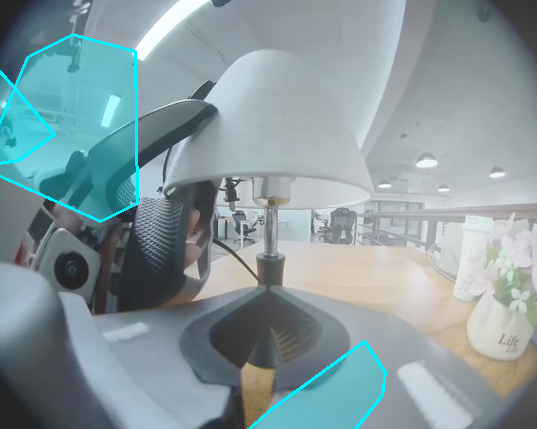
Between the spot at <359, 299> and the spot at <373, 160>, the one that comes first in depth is the spot at <359, 299>.
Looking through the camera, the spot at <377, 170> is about 4.88 m away.
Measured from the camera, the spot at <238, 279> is 0.38 m away.
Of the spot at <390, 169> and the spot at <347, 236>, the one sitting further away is the spot at <390, 169>.
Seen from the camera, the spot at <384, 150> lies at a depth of 3.67 m.
